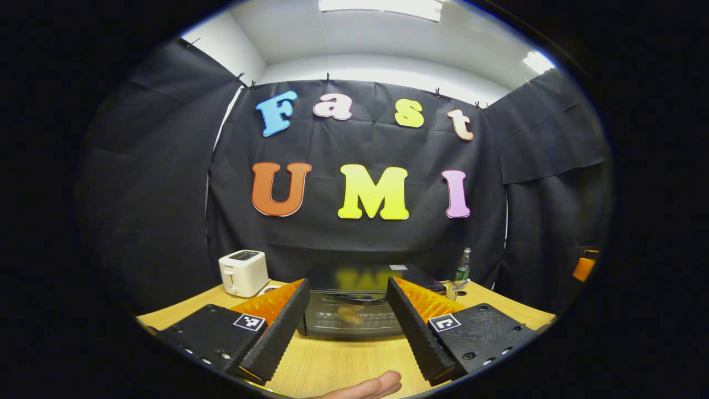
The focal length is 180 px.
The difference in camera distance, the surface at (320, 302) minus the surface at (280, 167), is -51.7 cm.
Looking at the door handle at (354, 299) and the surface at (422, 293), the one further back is the door handle at (354, 299).
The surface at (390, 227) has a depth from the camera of 77.3 cm.
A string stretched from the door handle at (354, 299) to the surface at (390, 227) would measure 52.6 cm.
